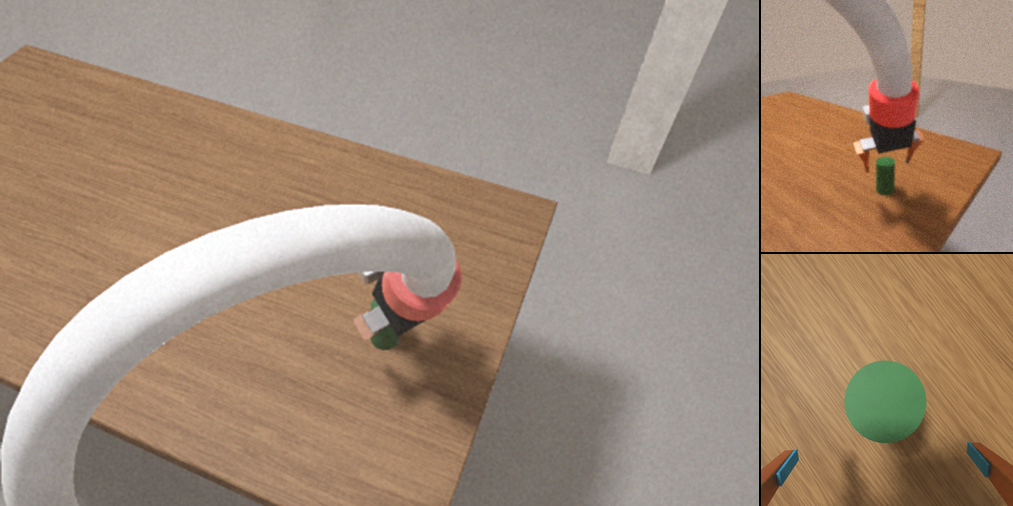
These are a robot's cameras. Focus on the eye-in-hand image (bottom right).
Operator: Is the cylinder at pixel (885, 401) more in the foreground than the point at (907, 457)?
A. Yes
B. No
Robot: A
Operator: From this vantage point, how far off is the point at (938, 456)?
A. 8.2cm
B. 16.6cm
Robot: B
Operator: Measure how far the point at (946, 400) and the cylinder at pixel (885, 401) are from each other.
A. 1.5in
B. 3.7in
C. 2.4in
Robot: B
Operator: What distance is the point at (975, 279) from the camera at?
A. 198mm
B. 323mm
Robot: A
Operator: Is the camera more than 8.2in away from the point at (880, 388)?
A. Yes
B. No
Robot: B
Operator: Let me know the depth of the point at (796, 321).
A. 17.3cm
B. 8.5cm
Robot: A
